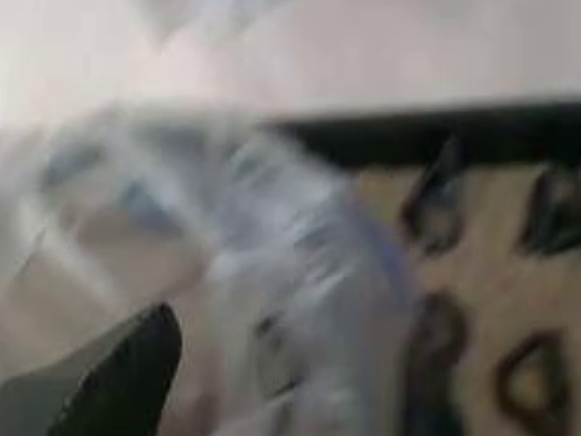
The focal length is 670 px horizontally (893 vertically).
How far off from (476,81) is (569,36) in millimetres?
72

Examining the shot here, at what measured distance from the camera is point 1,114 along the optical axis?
686 millimetres

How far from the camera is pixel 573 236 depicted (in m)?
0.48

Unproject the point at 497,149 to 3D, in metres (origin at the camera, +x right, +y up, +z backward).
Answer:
(0.165, 0.041, -0.522)

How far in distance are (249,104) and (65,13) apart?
14.8 centimetres

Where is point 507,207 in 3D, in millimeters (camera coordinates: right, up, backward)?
(173, 7, -519)

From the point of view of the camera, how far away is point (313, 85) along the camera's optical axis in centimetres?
54.1

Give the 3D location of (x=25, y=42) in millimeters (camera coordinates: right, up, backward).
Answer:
(-214, 106, -603)

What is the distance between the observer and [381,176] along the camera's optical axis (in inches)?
22.65

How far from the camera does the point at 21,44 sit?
60.7cm

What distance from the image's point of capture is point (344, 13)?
487 millimetres

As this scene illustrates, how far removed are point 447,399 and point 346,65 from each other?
0.664ft

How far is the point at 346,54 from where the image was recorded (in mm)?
511

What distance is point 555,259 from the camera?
48.4 centimetres

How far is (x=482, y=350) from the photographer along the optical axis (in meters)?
0.48

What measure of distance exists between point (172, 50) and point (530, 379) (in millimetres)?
334

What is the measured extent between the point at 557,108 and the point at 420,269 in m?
0.14

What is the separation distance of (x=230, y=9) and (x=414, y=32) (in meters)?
0.14
